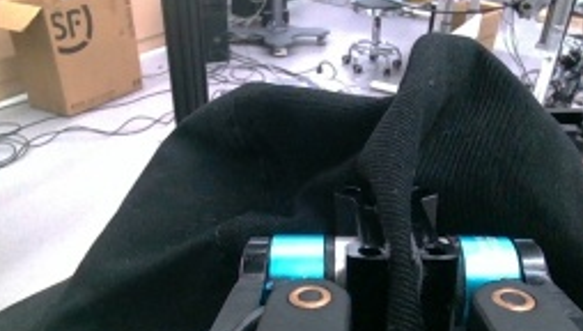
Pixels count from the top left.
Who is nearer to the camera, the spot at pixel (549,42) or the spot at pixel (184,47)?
spot at pixel (184,47)
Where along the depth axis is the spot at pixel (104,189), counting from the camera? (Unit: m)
1.99
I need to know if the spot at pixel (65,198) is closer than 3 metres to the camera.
yes
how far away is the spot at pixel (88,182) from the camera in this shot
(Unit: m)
2.04
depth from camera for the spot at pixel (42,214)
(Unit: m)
1.84
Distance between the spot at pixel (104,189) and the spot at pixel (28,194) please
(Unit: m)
0.27
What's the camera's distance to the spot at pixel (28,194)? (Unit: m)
1.95
